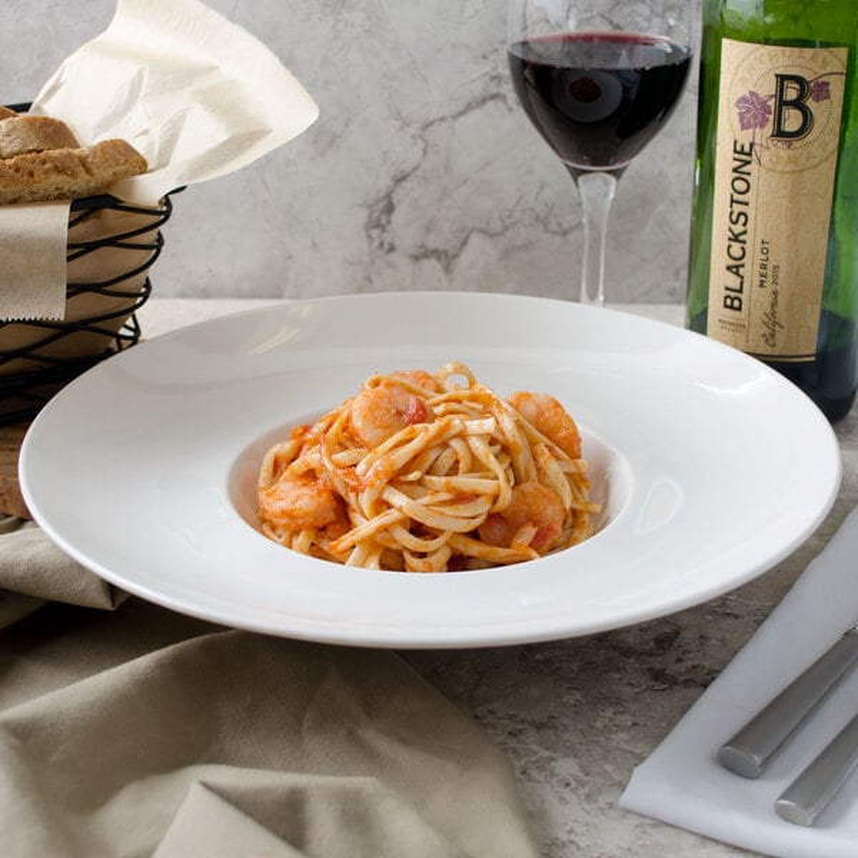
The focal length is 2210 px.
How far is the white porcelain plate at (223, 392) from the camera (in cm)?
89.4
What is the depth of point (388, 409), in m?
0.900
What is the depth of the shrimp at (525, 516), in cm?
88.1
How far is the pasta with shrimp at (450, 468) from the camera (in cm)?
89.0
